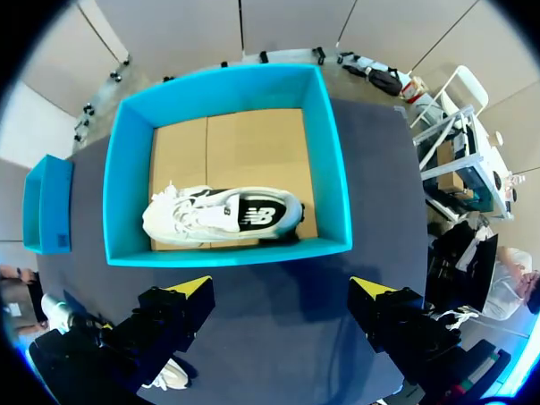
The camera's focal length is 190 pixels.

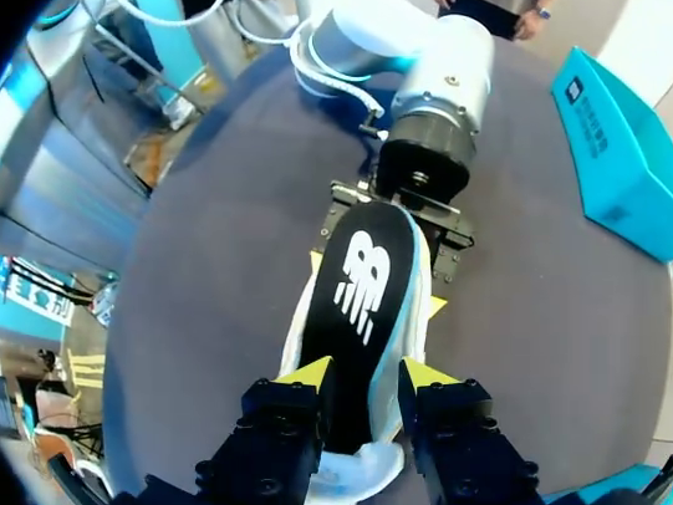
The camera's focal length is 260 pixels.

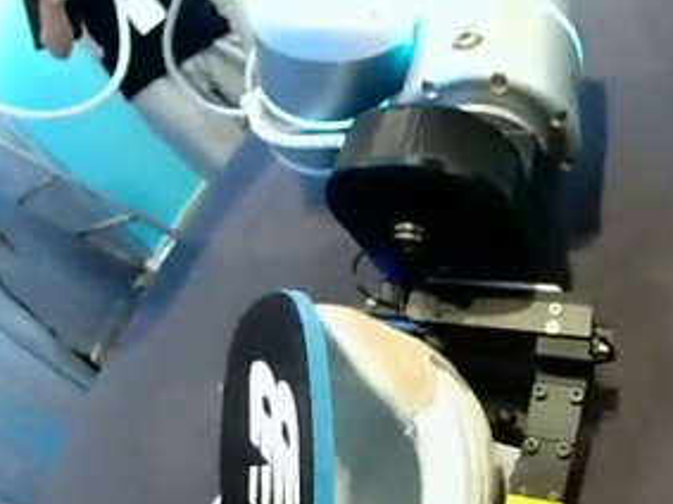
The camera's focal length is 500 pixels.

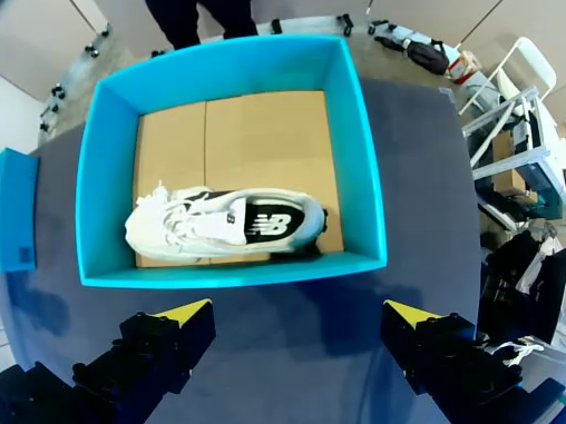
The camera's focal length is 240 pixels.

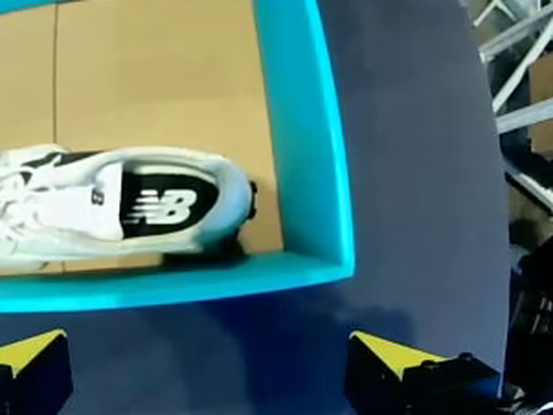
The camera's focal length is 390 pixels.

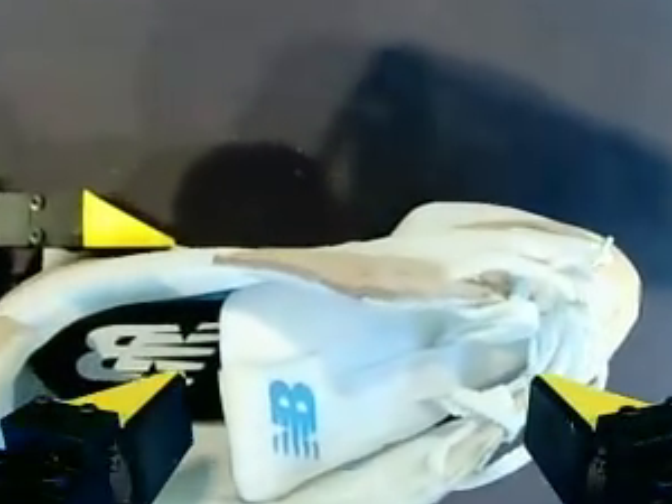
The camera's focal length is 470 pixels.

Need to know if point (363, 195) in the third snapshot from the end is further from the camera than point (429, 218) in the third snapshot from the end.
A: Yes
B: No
B

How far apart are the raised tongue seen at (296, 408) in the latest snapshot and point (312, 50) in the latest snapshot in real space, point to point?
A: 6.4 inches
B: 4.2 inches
A

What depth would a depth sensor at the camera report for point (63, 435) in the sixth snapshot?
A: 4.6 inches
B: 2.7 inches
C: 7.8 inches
B

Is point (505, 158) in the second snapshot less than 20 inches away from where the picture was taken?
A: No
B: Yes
B

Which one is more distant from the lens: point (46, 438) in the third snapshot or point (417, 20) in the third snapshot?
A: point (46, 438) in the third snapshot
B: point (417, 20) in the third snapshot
A

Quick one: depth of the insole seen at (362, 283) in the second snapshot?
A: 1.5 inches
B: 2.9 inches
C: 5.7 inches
C

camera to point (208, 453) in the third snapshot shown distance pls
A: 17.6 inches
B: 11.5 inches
B

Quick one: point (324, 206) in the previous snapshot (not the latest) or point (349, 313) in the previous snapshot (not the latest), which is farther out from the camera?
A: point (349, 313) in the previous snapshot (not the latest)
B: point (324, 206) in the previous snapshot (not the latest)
A

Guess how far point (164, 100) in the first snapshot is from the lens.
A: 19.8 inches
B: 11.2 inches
B

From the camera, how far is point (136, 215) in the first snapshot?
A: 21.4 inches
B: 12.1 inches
B

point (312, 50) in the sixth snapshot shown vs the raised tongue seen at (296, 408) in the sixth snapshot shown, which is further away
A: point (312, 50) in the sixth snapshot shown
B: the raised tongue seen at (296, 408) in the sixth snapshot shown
A

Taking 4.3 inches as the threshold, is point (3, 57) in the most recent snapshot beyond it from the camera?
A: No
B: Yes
B

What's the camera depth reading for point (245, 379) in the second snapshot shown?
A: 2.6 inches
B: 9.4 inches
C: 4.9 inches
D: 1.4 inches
B

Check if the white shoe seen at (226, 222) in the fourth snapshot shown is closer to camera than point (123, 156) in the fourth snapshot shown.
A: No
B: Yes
B

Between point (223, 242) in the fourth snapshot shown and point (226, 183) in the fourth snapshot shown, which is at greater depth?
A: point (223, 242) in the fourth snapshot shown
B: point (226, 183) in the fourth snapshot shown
B

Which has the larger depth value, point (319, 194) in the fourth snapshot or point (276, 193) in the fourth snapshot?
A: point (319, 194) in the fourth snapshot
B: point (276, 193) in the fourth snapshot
A

